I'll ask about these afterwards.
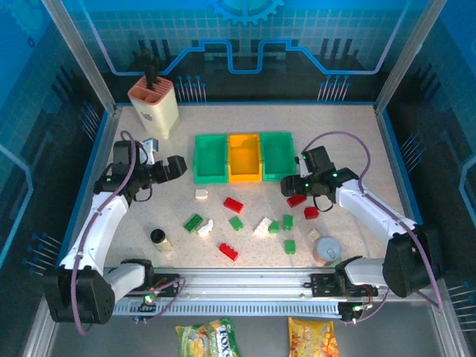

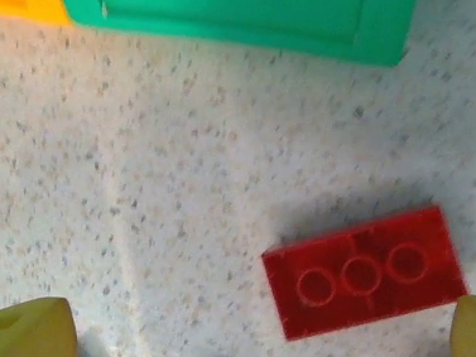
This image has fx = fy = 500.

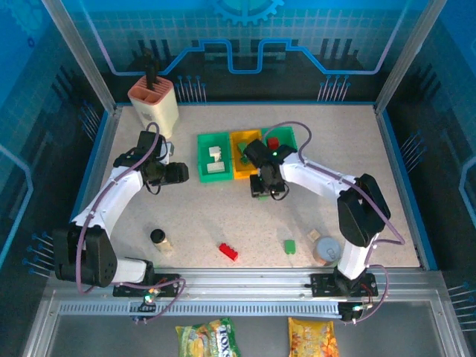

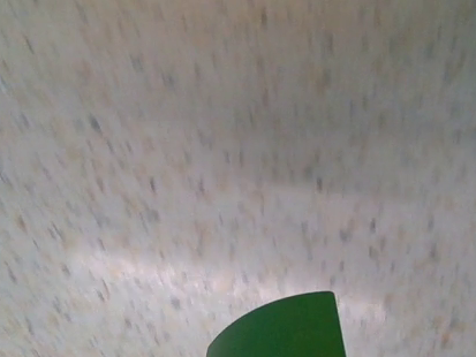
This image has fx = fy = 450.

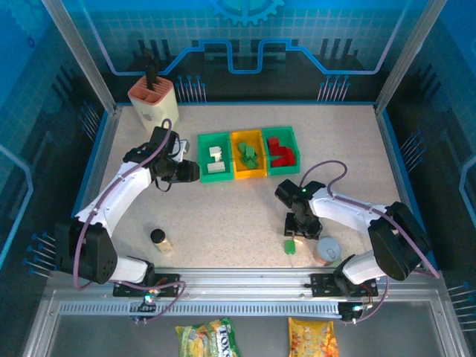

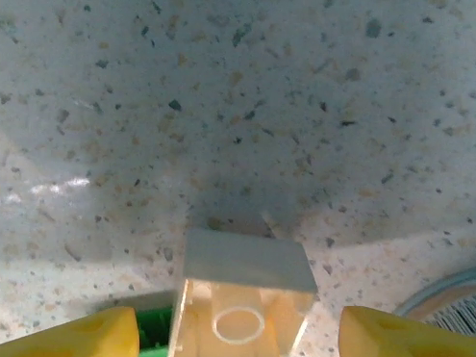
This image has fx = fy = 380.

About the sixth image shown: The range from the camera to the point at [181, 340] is 97 millimeters.
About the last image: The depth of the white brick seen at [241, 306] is 90 millimeters.
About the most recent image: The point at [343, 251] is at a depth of 111 millimeters.
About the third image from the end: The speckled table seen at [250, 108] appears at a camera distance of 154 millimeters.
